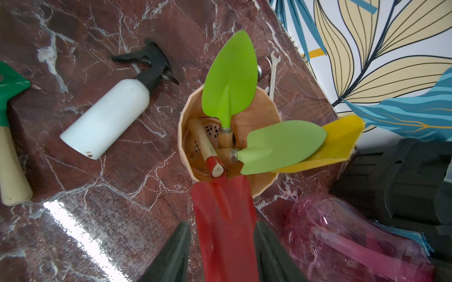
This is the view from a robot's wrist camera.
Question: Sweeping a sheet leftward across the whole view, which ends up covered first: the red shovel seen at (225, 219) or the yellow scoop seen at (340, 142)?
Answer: the yellow scoop

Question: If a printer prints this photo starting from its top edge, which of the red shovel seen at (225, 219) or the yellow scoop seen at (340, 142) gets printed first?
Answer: the yellow scoop

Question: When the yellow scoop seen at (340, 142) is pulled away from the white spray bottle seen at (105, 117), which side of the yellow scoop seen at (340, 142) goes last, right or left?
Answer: left

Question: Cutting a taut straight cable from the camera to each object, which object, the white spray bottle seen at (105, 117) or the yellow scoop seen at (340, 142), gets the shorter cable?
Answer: the yellow scoop

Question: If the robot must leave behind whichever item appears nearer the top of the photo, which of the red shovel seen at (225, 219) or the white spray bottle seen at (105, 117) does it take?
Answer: the red shovel

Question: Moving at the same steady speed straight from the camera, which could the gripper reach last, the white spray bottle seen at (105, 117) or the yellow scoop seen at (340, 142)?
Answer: the white spray bottle

